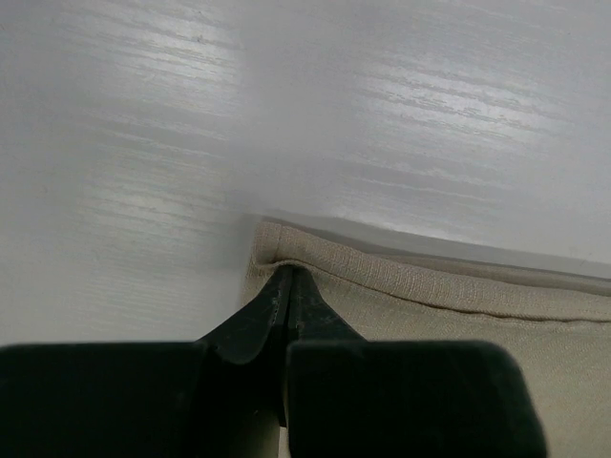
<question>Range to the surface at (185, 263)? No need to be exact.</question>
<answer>15 centimeters.</answer>
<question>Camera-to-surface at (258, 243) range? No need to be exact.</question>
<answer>15 centimeters.</answer>
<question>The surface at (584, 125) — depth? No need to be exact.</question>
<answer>14 centimeters.</answer>
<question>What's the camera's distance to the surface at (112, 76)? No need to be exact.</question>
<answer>12 centimeters.</answer>
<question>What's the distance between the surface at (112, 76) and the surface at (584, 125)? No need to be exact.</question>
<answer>17 centimeters.</answer>
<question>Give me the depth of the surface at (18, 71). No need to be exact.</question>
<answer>12 centimeters.</answer>
